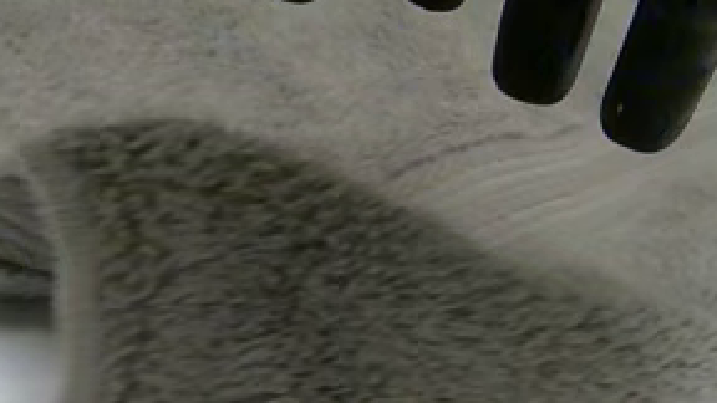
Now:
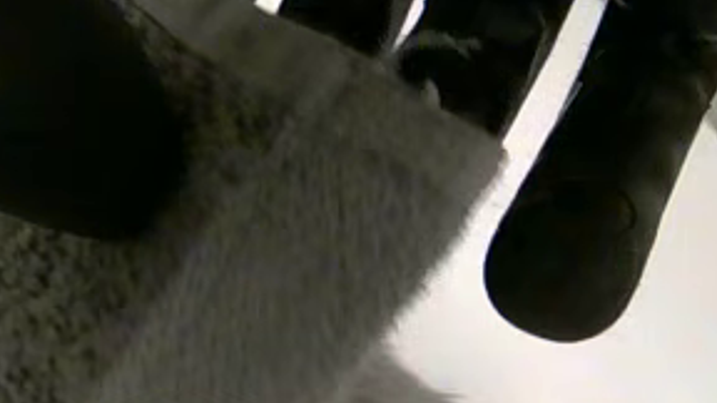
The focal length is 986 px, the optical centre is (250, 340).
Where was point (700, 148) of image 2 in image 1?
out of view
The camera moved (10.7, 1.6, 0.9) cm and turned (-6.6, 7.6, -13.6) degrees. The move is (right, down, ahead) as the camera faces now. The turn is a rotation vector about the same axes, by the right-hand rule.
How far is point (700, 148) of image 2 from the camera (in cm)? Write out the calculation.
In image 1: out of view, so can't triangulate
Estimated depth ≈ 51.2 cm
